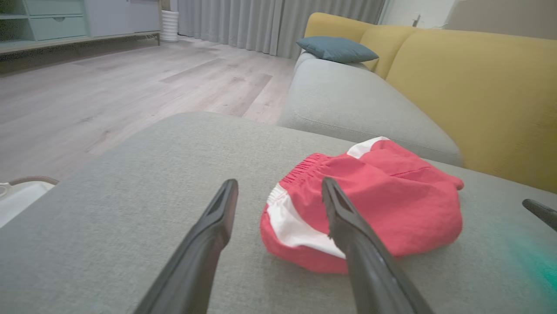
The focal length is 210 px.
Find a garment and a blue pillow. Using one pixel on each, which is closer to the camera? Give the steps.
Garment: pixel (401, 192), depth ≈ 18.8 cm
Blue pillow: pixel (337, 49), depth ≈ 149.5 cm
Comparison: 18.8 < 149.5
Closer: garment
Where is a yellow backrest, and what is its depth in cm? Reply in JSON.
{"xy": [476, 77], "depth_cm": 67.8}
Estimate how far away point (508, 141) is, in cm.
53.4
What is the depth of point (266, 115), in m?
1.39
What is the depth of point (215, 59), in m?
2.44
